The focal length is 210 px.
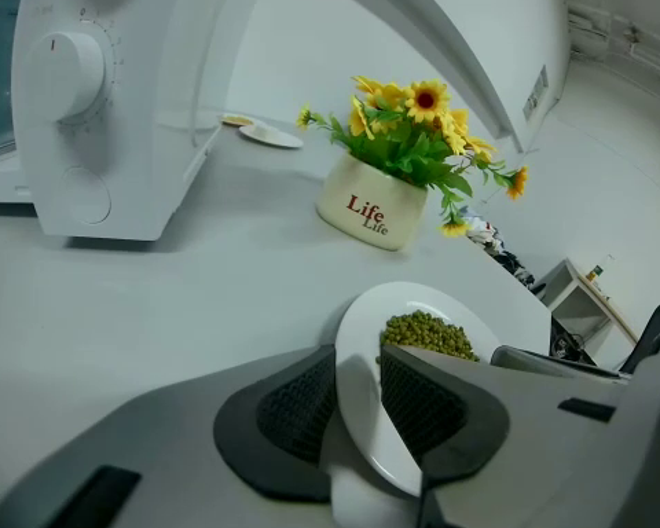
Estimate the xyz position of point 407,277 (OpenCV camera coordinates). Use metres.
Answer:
(0.079, 0.014, 0.204)

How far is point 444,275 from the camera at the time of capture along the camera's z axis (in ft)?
0.752

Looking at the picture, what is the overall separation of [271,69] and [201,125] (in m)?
0.700

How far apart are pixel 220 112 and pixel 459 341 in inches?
16.68

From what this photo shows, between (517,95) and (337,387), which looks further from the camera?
(517,95)

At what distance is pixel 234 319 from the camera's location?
0.119 meters

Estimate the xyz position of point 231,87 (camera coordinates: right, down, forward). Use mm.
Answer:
(-368, -607, 561)

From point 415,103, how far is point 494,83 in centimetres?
156.9

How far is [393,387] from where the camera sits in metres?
0.092

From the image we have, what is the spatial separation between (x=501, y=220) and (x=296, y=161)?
290.5cm

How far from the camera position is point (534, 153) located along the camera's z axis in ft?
5.265

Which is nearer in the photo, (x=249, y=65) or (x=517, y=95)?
(x=249, y=65)

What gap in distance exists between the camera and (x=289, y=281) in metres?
0.155

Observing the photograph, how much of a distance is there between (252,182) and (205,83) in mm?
129

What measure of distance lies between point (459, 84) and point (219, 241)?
1.616 m

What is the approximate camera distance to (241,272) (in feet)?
0.478

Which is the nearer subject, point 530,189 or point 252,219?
point 252,219

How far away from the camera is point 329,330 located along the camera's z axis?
133mm

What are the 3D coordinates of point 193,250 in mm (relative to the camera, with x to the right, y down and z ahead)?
(-102, -8, 144)

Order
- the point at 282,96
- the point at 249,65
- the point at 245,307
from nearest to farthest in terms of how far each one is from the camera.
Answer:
the point at 245,307 → the point at 249,65 → the point at 282,96

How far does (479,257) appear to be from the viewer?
0.315 meters

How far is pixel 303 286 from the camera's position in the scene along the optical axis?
15.4 centimetres

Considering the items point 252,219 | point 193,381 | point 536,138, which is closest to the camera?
point 193,381
